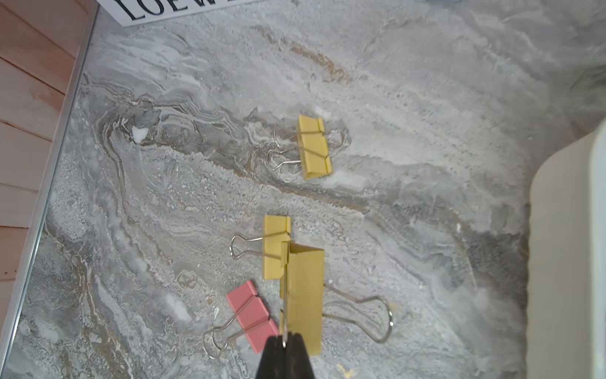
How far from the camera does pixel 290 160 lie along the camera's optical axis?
0.771 feet

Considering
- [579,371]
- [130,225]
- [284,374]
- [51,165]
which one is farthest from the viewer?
[51,165]

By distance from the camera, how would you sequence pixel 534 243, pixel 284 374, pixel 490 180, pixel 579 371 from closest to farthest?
pixel 284 374
pixel 579 371
pixel 534 243
pixel 490 180

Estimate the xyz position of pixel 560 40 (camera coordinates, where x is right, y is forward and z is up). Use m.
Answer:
(0.208, 0.226, 0.112)

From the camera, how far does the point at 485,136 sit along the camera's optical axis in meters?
0.220

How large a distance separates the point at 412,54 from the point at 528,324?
218 mm

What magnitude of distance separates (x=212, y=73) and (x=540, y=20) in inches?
11.59

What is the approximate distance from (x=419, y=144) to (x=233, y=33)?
214 mm

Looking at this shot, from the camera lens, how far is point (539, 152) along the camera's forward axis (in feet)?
0.698

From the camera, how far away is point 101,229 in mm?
245

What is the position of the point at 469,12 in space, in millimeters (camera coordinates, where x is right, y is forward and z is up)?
(145, 240, 145)

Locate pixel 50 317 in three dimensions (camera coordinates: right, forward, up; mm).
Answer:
(-263, 233, -125)

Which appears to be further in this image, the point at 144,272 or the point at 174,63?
the point at 174,63

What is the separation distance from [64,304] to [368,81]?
0.367 m

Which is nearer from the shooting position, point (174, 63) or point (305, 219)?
point (305, 219)

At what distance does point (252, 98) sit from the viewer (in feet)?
0.824

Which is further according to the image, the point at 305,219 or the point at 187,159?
the point at 187,159

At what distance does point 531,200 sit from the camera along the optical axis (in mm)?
196

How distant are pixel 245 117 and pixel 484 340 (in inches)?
10.44

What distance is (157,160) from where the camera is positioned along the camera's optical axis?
25.2 centimetres

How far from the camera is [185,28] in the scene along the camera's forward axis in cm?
27.7

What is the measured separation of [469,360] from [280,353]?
187 mm

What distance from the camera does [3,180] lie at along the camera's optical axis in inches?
10.49
